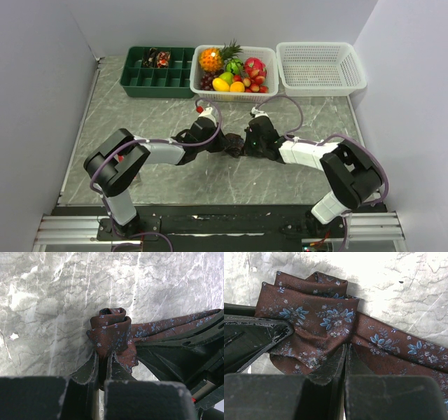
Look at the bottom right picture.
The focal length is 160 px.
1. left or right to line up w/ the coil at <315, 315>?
left
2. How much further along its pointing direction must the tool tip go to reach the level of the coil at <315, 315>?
1.1 cm
